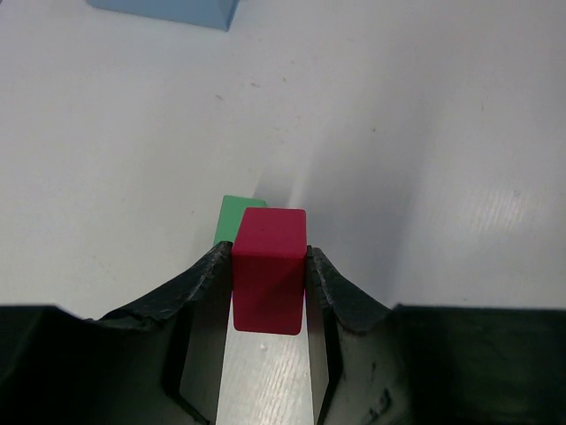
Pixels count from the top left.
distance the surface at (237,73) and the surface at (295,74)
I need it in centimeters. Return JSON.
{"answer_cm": 5.8}
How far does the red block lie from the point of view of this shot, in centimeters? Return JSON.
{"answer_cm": 13.9}
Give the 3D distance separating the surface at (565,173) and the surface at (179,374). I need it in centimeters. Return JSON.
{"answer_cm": 34.5}
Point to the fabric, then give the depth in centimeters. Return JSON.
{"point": null, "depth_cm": null}
